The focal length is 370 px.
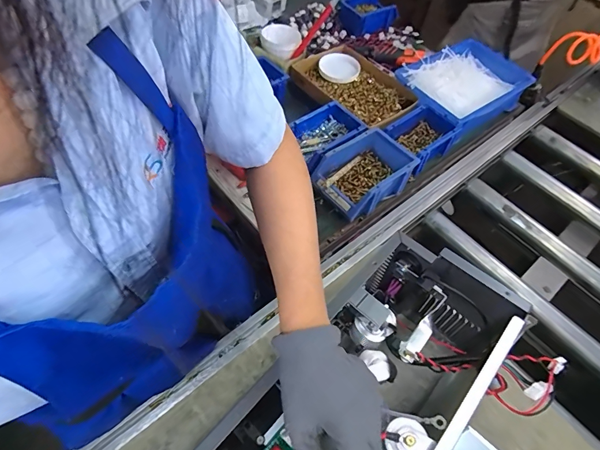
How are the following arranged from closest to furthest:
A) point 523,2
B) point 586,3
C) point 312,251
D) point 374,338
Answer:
point 312,251 → point 374,338 → point 523,2 → point 586,3

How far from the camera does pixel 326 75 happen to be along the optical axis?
0.903 meters

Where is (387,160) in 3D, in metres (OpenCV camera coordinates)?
(0.180, -0.133, 0.764)

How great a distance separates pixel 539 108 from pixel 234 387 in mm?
1012

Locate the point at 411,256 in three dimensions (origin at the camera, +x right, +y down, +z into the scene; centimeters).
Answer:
(15.4, 4.4, 51.8)

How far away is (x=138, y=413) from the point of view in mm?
543

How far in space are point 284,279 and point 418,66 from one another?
750mm

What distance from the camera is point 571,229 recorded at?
2.866 ft

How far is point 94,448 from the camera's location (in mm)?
519

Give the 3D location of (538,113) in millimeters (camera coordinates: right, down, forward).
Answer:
(625, -292, 978)

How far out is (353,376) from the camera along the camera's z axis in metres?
0.320

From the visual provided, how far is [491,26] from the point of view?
1155mm

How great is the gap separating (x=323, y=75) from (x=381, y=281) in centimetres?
55.0

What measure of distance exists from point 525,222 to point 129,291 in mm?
793

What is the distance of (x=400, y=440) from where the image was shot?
14.97 inches

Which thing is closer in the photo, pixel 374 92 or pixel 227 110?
pixel 227 110

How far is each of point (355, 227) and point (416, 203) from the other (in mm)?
186

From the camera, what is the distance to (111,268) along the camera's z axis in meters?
0.258

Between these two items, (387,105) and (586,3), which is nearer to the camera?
(387,105)

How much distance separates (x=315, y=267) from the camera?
1.218 ft

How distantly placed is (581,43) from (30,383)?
109.0 cm

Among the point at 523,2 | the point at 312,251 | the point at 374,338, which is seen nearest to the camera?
the point at 312,251

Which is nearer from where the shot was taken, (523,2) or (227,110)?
(227,110)
